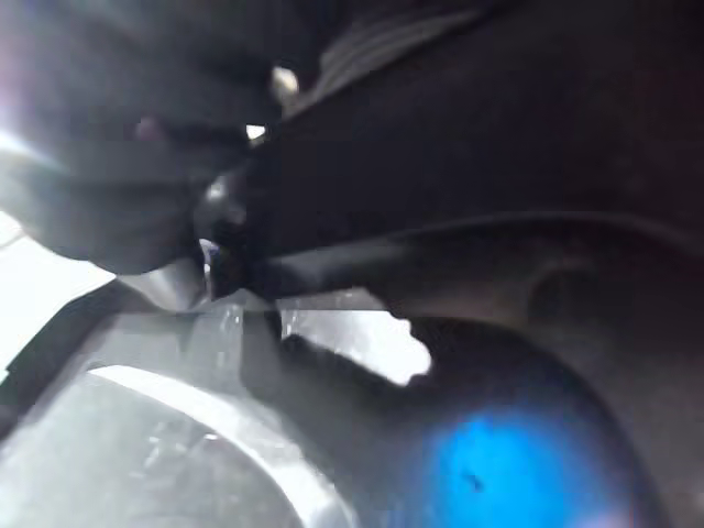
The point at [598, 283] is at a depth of 9.3 cm.
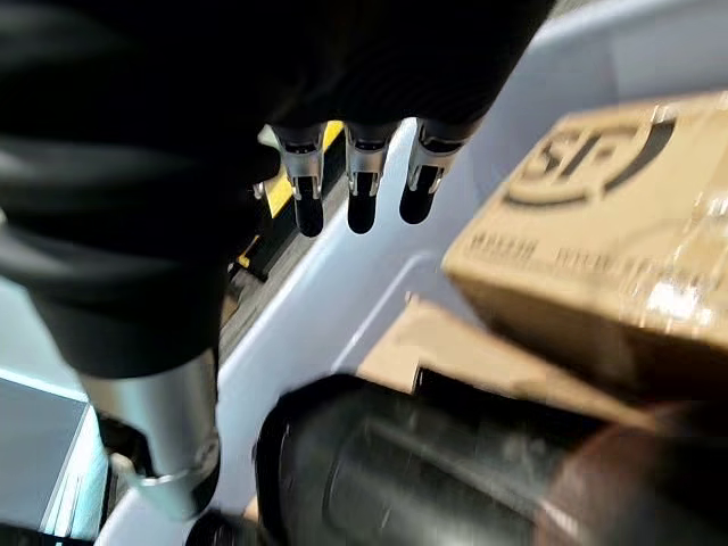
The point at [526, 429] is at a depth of 13.3 cm.
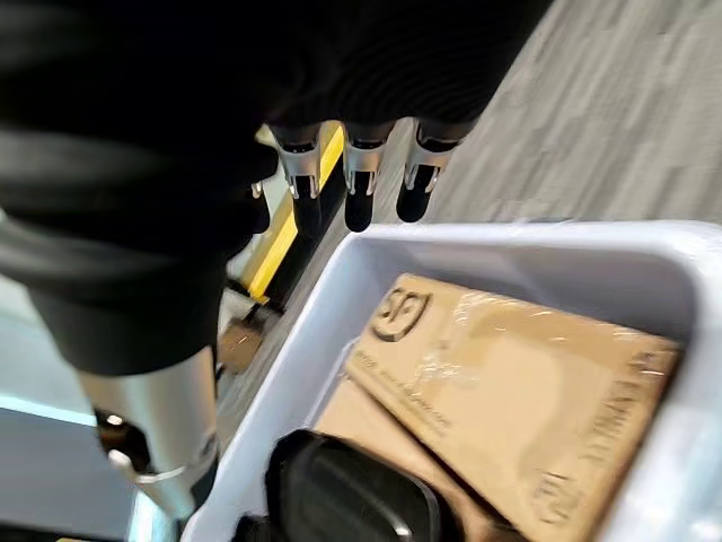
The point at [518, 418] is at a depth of 20.3 cm.
